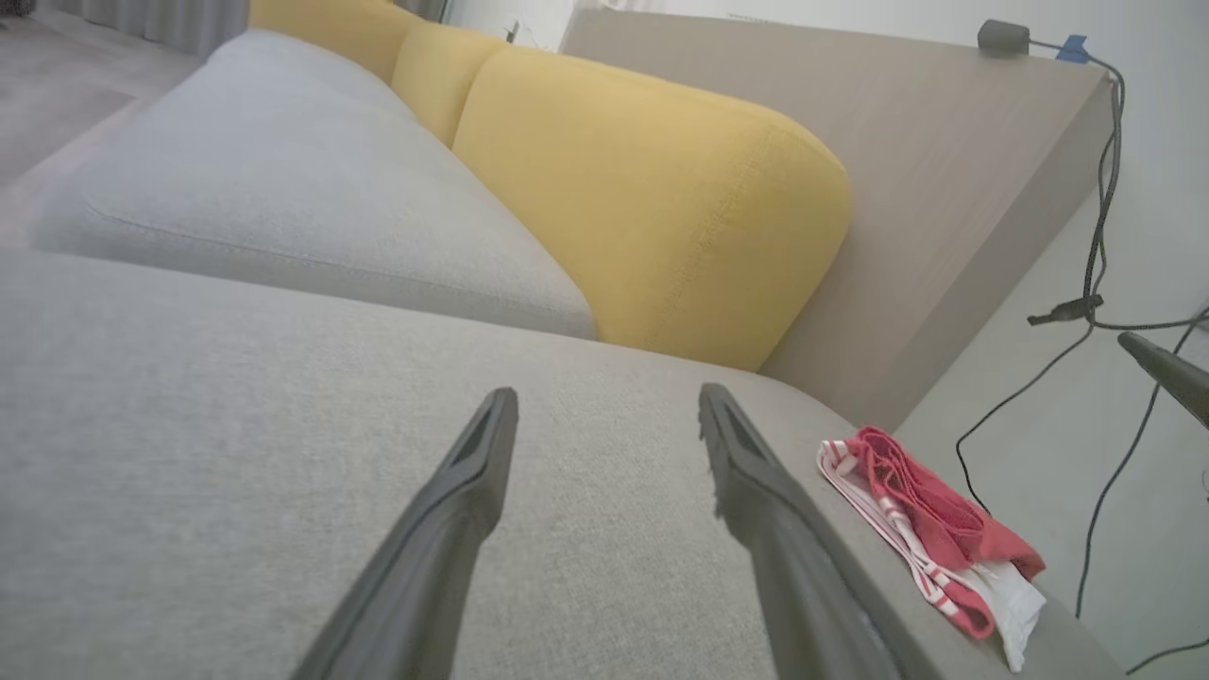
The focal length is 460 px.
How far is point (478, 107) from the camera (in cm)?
124.9
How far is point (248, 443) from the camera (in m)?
0.17
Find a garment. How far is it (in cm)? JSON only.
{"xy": [963, 536], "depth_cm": 31.6}
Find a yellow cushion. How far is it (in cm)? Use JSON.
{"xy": [673, 187], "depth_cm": 63.1}
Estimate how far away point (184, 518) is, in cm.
14.2
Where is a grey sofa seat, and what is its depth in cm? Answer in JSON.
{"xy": [279, 180], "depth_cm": 46.5}
